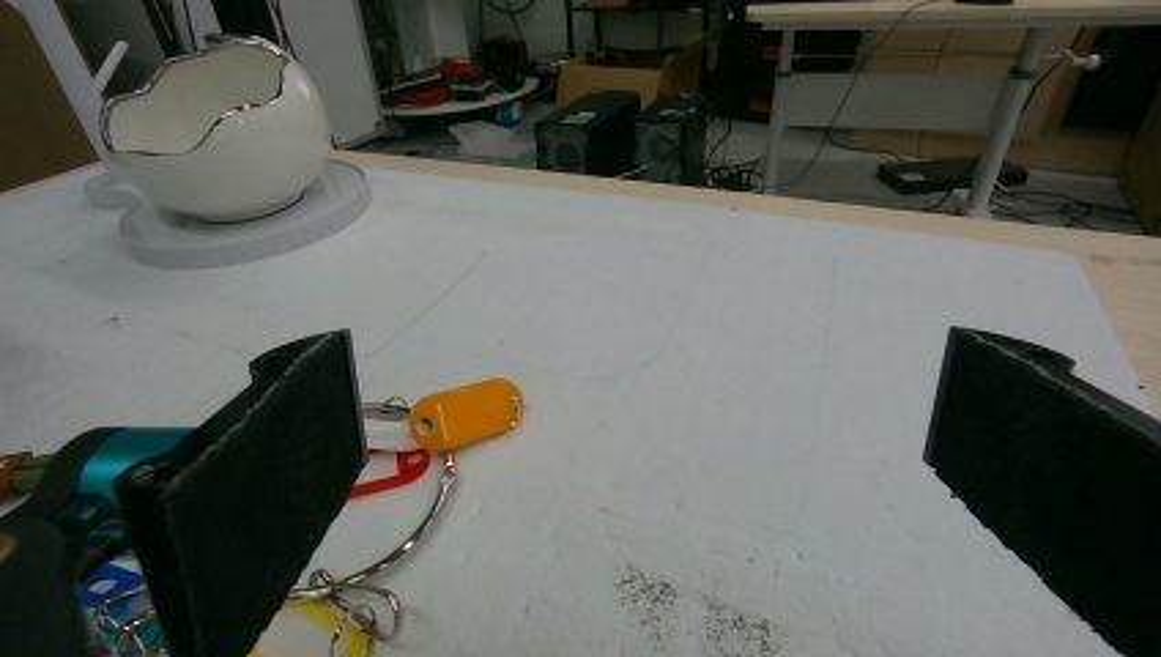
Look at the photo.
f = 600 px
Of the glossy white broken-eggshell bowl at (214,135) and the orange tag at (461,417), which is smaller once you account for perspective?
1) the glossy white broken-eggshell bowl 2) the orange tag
2
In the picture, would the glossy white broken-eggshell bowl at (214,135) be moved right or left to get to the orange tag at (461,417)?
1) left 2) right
2
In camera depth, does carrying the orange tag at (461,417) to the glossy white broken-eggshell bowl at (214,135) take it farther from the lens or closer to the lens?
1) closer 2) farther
2
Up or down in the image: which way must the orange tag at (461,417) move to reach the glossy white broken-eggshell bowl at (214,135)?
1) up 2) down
1
